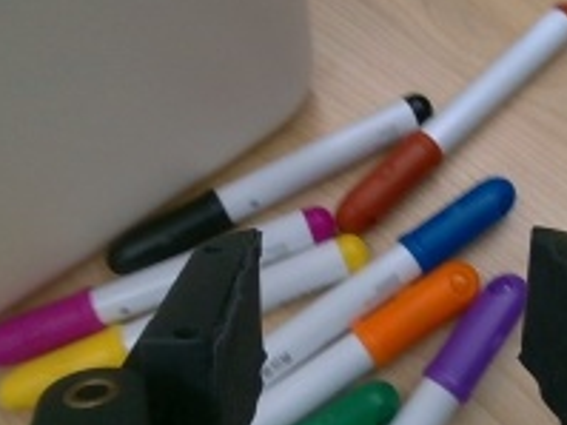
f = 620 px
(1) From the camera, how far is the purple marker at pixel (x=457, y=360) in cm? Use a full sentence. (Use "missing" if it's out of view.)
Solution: By my estimate, the purple marker at pixel (x=457, y=360) is 19.5 centimetres from the camera.
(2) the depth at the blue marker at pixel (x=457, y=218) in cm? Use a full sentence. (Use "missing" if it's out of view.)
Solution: The blue marker at pixel (x=457, y=218) is at a depth of 21.4 centimetres.
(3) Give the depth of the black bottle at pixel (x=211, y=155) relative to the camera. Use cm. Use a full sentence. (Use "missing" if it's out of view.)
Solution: missing
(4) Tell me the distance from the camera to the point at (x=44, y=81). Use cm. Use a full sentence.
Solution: The point at (x=44, y=81) is at a depth of 15.0 centimetres.
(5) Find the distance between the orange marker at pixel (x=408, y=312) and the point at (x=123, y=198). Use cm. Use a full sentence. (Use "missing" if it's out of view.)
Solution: The straight-line distance between the orange marker at pixel (x=408, y=312) and the point at (x=123, y=198) is 10.1 centimetres.
